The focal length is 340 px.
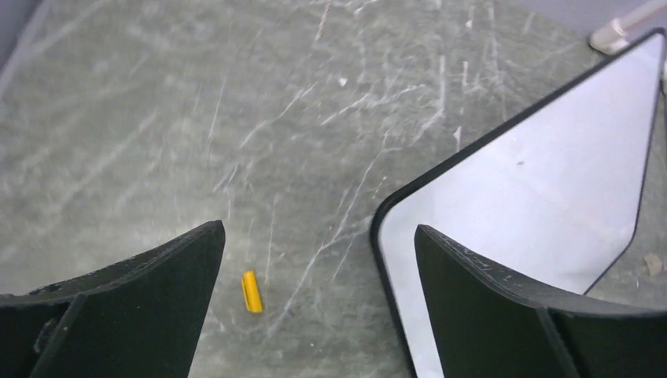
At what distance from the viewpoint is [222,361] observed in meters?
0.330

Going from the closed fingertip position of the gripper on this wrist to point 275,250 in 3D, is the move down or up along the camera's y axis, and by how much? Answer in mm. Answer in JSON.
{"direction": "down", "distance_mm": 47}

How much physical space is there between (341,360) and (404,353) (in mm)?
124

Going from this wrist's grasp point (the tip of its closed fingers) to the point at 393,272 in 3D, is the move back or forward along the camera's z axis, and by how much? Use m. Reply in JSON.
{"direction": "forward", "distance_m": 0.078}

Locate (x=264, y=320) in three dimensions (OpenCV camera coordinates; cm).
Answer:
(-7.0, 13.3, 34.9)

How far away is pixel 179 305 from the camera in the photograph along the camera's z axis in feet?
0.357

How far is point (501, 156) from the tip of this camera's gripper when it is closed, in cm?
18.0

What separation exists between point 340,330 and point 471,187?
217 mm

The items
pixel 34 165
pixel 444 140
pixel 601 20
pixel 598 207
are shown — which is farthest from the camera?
pixel 601 20

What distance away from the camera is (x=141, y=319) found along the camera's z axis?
3.43 inches

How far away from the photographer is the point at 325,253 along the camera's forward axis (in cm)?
38.2

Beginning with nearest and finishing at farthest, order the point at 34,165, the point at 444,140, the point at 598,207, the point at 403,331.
the point at 403,331 < the point at 34,165 < the point at 598,207 < the point at 444,140

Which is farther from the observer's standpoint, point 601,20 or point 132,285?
point 601,20

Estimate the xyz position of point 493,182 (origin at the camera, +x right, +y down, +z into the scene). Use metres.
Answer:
(0.124, -0.007, 0.261)

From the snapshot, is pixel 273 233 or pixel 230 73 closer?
pixel 273 233

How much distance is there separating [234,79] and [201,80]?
0.121ft

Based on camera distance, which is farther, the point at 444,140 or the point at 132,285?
the point at 444,140

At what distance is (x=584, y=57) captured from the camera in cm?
59.7

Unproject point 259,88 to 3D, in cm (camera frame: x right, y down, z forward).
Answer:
(-8.6, -12.2, 40.4)

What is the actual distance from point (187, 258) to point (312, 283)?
27.0 centimetres

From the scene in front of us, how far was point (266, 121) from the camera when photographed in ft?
1.302

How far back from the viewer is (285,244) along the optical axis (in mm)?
372

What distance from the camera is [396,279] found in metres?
0.231

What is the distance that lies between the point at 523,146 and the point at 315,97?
24.5cm

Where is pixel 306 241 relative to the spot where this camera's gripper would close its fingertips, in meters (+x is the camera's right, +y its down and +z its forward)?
(-0.023, 0.038, 0.230)

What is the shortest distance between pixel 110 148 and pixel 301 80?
0.736 feet

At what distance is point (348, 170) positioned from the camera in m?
0.413
